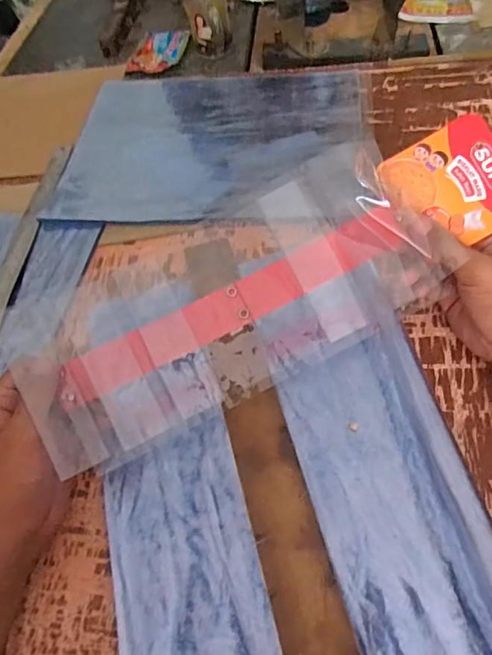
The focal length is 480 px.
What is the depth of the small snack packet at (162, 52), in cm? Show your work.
Edges: (126, 72), (188, 31)
Actual size ≈ 11.8 cm
Size in the image = √((188 − 126)² + (72 − 31)²) = 74 px
Distance from the camera = focal length × actual size / size in the image = 480 × 11.8 / 74 = 76.5 cm
